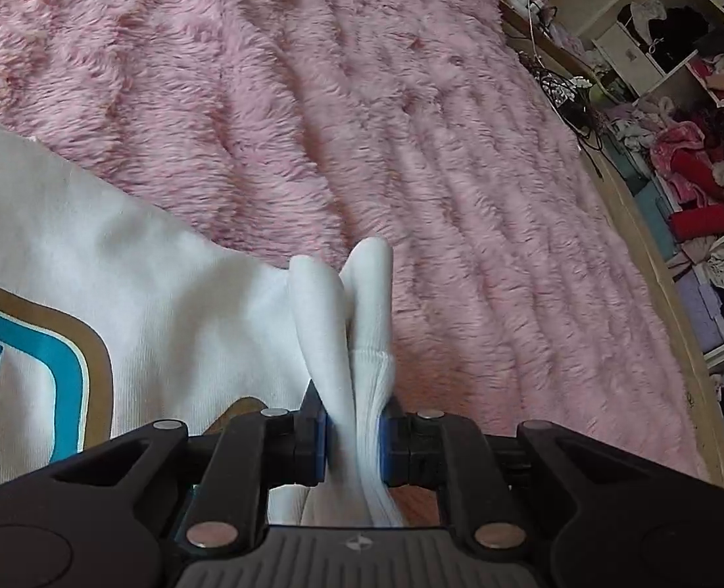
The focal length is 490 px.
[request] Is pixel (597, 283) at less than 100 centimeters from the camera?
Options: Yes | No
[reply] Yes
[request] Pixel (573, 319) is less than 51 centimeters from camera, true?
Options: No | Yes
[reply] Yes
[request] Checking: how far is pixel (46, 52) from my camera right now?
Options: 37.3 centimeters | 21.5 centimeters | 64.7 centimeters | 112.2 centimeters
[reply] 21.5 centimeters
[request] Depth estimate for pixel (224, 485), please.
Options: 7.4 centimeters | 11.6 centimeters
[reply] 7.4 centimeters
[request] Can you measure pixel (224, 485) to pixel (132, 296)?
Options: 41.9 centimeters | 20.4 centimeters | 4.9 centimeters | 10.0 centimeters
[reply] 10.0 centimeters
